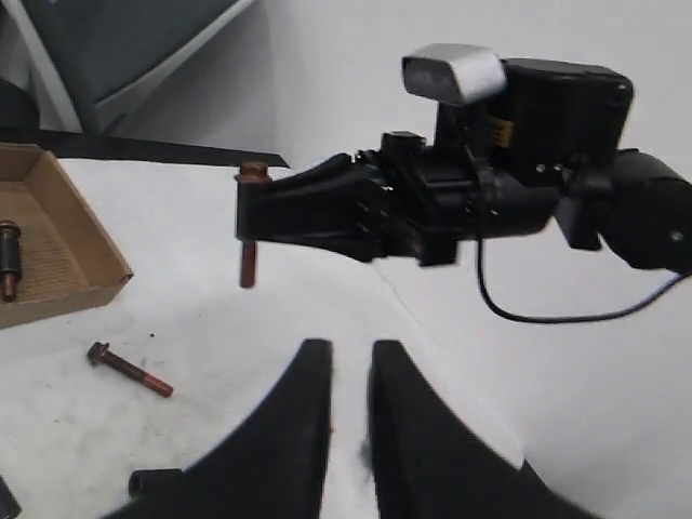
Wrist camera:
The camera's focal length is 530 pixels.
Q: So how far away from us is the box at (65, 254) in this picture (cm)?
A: 48.1 cm
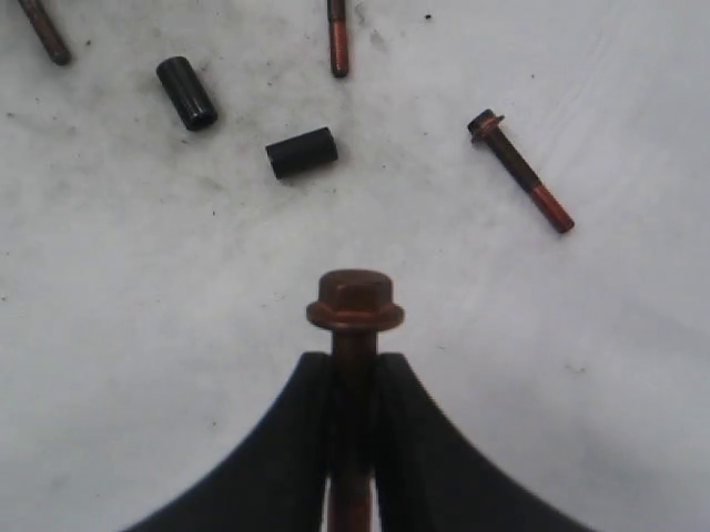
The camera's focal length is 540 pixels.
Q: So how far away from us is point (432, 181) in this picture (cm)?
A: 28.9 cm
